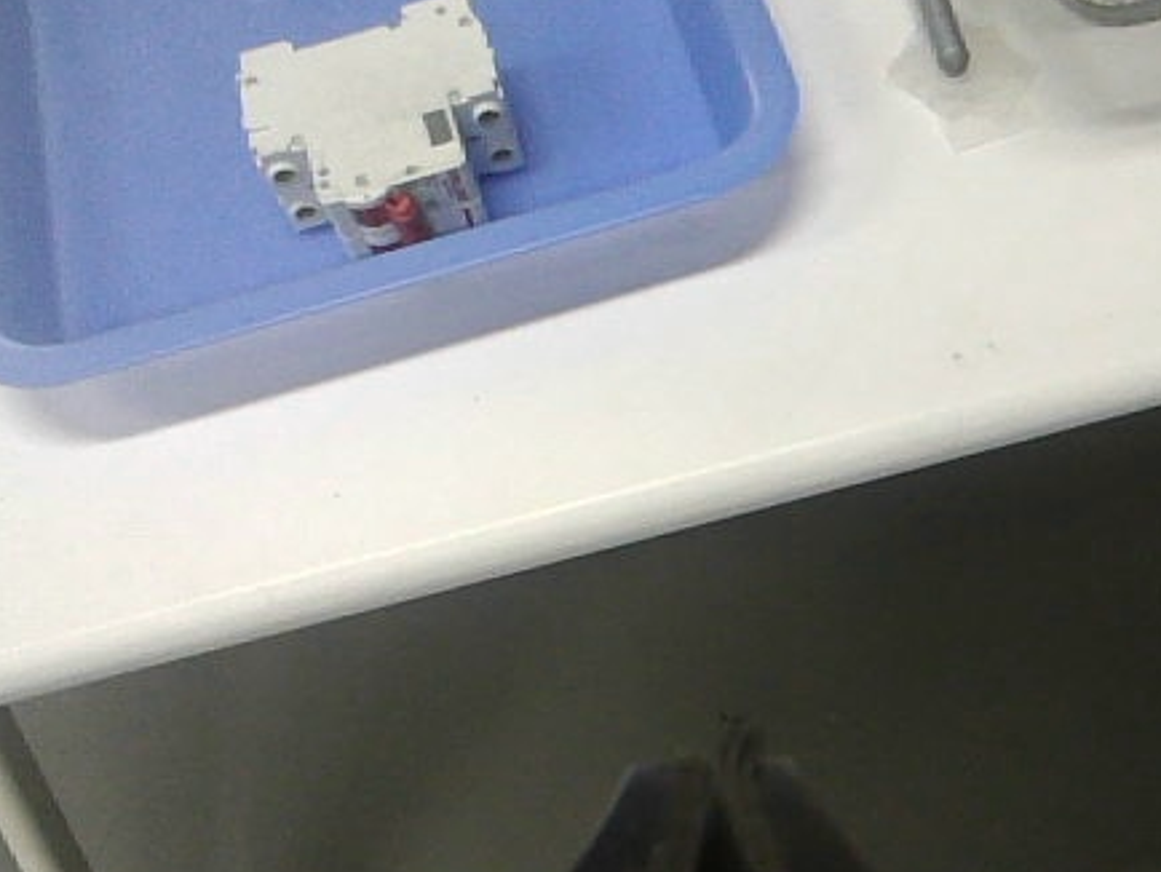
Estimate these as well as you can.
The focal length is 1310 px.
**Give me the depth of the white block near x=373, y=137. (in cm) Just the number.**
38.2

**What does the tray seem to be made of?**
Plastic, by the look of it

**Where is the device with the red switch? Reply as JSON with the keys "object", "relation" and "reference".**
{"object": "device with the red switch", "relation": "in", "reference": "blue tray"}

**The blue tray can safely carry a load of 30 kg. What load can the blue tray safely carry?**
30 kg

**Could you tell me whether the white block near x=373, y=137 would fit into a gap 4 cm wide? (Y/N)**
N

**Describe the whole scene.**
A blue tray sits on a white tabletop, holding a pale device that looks like a circuit breaker with a red switch. Parts of some grey metal items show at the top right. Below the table's edge is a dark floor, with the dark tips of a gripper at the bottom of the view.

